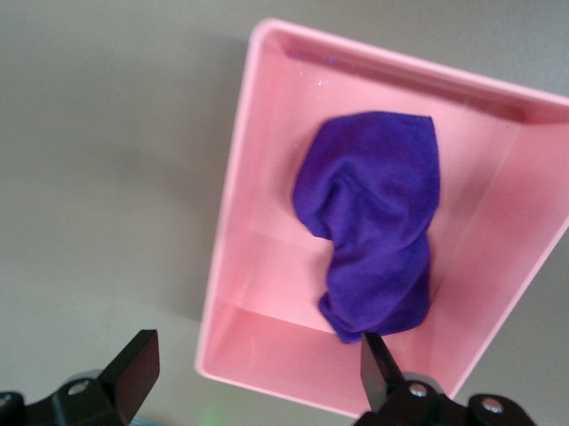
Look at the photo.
Does the spot at x=542, y=129 appear closer to the camera than the spot at x=301, y=259 in this picture?
A. No
B. Yes
-> B. Yes
Depth to the cloth at x=377, y=222, please.
A. 0.108 m
B. 0.584 m
C. 0.333 m
D. 0.190 m
-> C. 0.333 m
Which one's further back, the spot at x=244, y=163 or the spot at x=101, y=227?
A. the spot at x=101, y=227
B. the spot at x=244, y=163
-> A. the spot at x=101, y=227
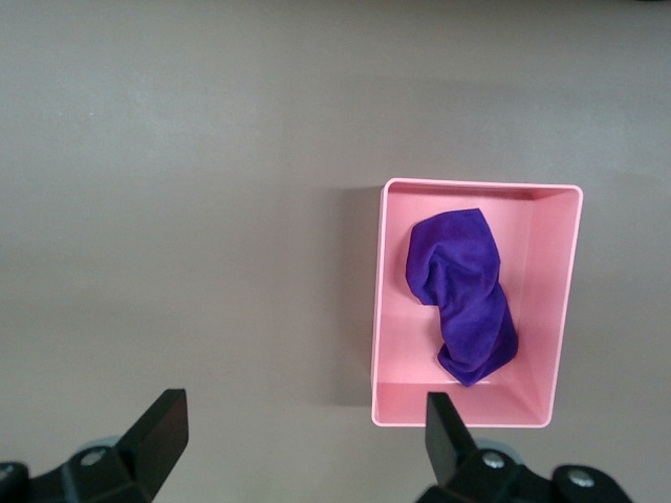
Depth to the cloth at x=461, y=294, please.
A. 1.219 m
B. 2.566 m
C. 5.402 m
D. 0.579 m
-> D. 0.579 m
Which one's further back, the spot at x=78, y=362 or the pink bin at x=377, y=304?
A. the pink bin at x=377, y=304
B. the spot at x=78, y=362
-> B. the spot at x=78, y=362
